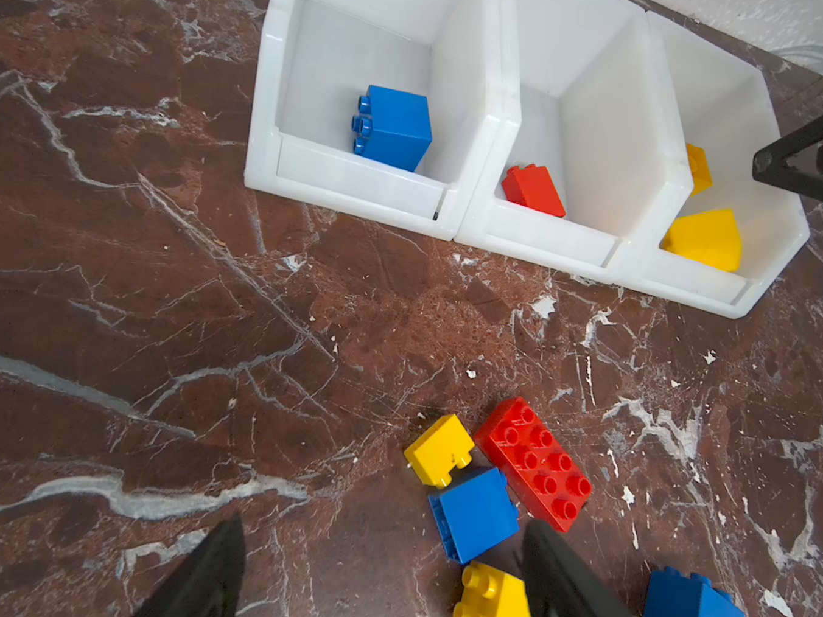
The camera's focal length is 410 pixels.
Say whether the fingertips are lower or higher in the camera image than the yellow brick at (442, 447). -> Lower.
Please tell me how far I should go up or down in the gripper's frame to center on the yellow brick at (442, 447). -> Down: 0.071 meters.
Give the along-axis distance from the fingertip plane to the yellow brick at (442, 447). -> 0.103 meters.
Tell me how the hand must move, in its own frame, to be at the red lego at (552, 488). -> Right: 0.095 meters, down: 0.096 meters, forward: 0.098 meters.
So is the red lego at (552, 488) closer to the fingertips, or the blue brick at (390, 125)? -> closer: the red lego
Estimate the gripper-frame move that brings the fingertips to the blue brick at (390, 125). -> Right: 0.008 meters, up: 0.069 meters, forward: 0.202 meters.
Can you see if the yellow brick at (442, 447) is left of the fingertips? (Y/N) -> N
